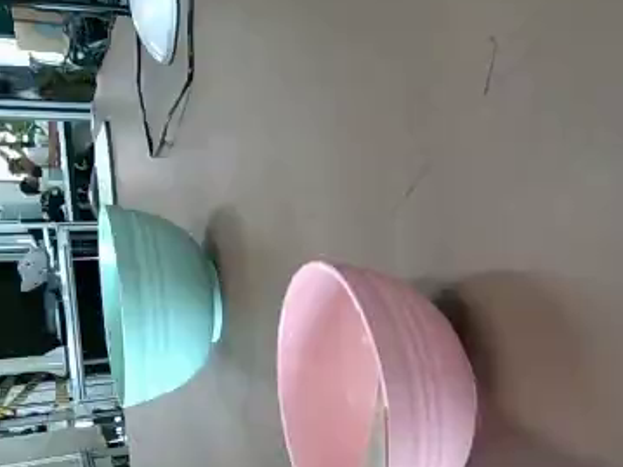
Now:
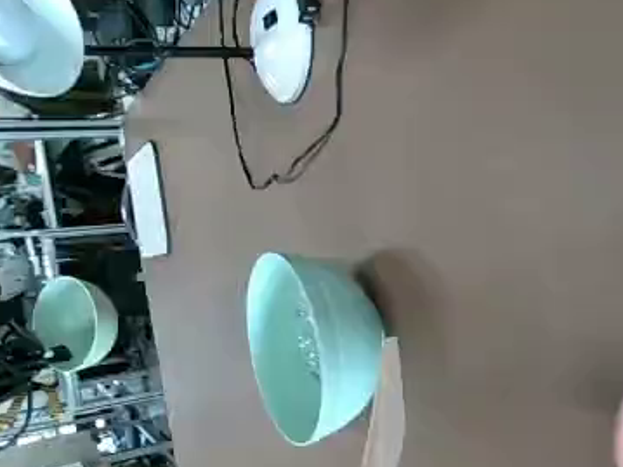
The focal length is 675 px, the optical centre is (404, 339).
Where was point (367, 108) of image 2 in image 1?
[205, 57]
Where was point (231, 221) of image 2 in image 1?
[146, 193]
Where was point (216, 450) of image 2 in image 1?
[146, 434]
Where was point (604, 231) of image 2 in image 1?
[330, 157]
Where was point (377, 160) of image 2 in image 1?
[212, 111]
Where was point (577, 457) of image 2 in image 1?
hidden
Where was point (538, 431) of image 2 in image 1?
hidden
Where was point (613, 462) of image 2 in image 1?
hidden
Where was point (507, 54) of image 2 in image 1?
out of view
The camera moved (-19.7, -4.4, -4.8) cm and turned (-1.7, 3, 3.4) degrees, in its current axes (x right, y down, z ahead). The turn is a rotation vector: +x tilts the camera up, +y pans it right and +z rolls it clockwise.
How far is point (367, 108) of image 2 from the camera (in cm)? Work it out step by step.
Match in image 1: (205, 57)
Lens distortion: small
Without the rotation = (205, 57) rotated by (1.7, -3, -3.4) degrees = (145, 42)
Parallax in x = 145 - 367 = -222 px
Pixels from centre = 145 - 404 = -259 px
Depth = (focal length · move right - pixels from centre · move ahead) / parallax = (675 · (-19.7) - (-259) · (-4.8)) / (-222) = (-13297.5 - 1243.2) / (-222) = -14540.7 / (-222) = 65.5 cm
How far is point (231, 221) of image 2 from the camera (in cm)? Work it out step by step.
Match in image 1: (146, 193)
Lens distortion: small
Without the rotation = (146, 193) rotated by (1.7, -3, -3.4) degrees = (94, 186)
Parallax in x = 94 - 231 = -137 px
Pixels from centre = 94 - 404 = -310 px
Depth = (focal length · move right - pixels from centre · move ahead) / parallax = (675 · (-19.7) - (-310) · (-4.8)) / (-137) = (-13297.5 - 1488) / (-137) = -14785.5 / (-137) = 107.9 cm
